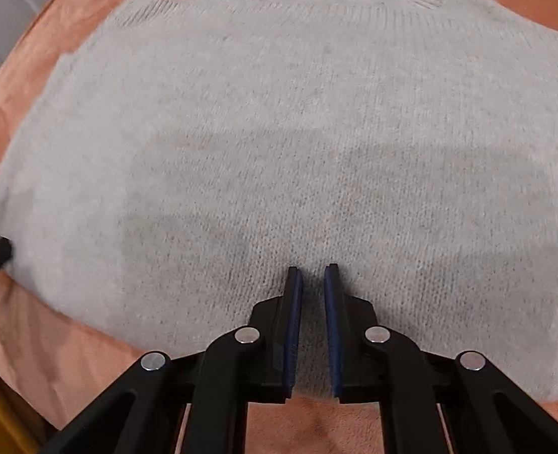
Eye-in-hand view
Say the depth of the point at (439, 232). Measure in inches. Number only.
4.9
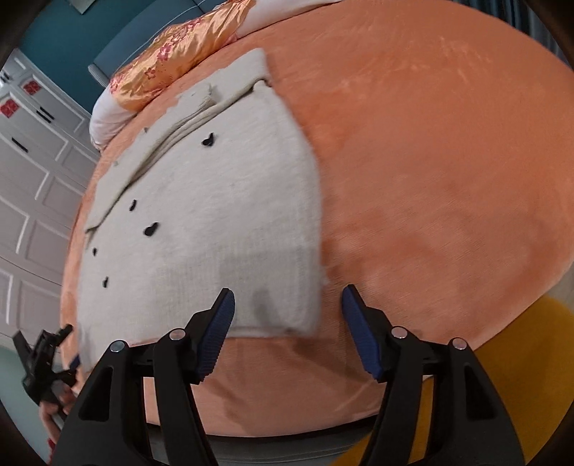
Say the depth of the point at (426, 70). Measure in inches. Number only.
6.2
